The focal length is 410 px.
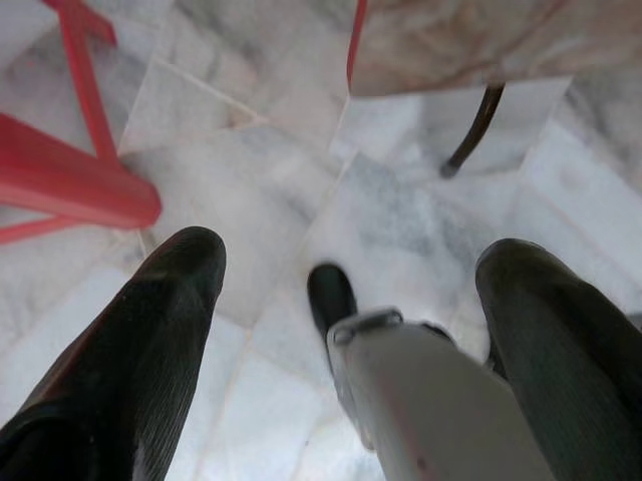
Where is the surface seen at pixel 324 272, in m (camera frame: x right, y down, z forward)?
(-0.001, 0.046, 0.627)

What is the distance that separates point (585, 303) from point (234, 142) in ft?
2.04

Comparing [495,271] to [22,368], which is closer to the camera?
[495,271]

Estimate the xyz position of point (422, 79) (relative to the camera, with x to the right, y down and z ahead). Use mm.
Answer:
(91, -151, 375)

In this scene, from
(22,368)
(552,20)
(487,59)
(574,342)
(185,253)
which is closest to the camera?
(574,342)

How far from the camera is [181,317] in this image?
0.07 metres

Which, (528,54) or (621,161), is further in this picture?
(621,161)

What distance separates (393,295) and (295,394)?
21.7 centimetres

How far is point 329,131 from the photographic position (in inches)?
25.47

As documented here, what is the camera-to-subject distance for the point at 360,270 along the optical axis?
64.4 cm

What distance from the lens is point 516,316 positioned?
0.08 metres

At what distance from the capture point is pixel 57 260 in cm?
61.6

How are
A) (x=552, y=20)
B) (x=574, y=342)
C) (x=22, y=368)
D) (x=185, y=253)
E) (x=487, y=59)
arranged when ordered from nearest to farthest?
(x=574, y=342) < (x=185, y=253) < (x=552, y=20) < (x=487, y=59) < (x=22, y=368)

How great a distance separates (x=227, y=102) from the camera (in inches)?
25.17

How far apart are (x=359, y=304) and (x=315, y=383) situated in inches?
5.52

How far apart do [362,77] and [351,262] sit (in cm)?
34.0

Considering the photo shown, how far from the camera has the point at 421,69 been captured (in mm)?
354

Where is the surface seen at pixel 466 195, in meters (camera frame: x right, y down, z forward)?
(0.230, -0.075, 0.658)

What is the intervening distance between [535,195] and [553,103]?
0.16m

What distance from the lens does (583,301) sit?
0.237 ft

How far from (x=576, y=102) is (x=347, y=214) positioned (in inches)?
16.89

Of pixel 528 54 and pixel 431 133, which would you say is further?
pixel 431 133

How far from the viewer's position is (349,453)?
0.63 m
